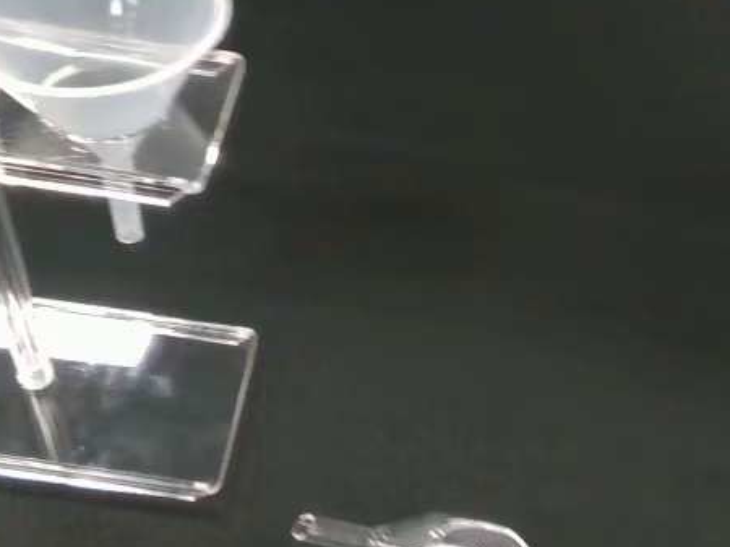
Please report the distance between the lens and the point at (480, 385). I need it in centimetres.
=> Close to 50.5 cm.
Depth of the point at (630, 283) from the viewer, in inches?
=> The depth is 22.0 in.
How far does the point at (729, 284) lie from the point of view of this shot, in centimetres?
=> Looks like 56.4 cm.
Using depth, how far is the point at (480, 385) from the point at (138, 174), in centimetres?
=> About 23.8 cm, straight-line.
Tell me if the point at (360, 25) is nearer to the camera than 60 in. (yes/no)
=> yes
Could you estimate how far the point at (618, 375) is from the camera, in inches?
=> Somewhere near 20.3 in.
